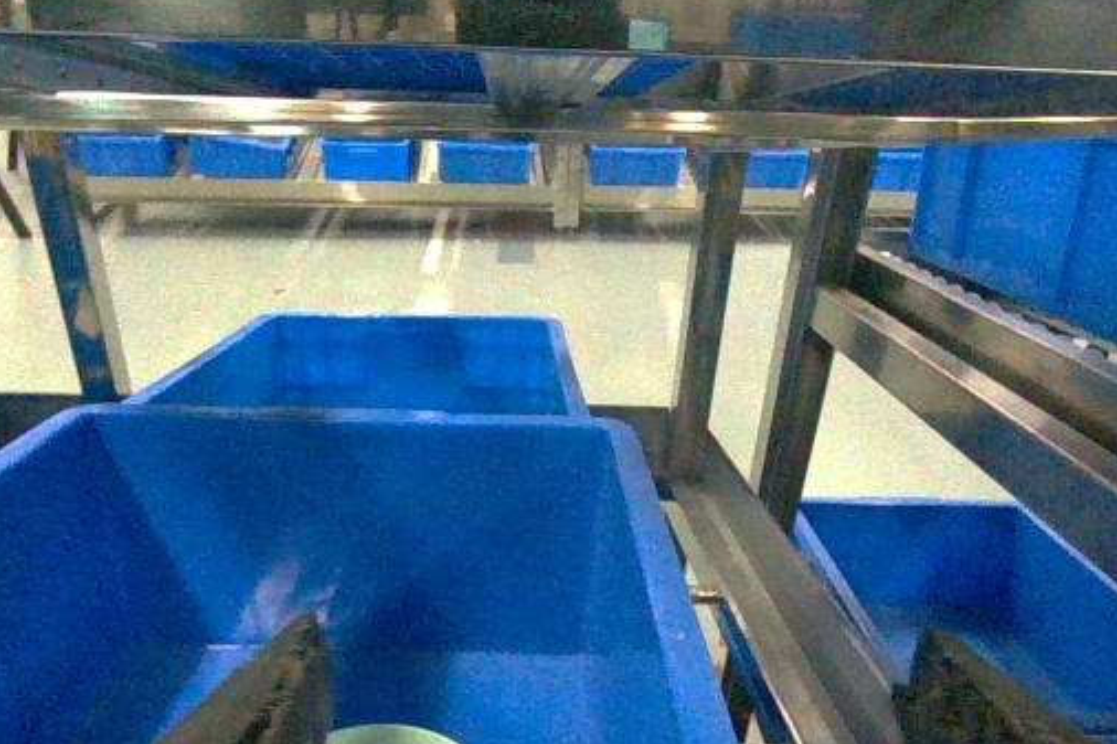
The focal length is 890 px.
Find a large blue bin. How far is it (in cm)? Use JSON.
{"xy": [502, 365], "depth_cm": 99.1}
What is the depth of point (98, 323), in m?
0.934
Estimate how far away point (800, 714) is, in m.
0.599
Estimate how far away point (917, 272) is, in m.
0.788
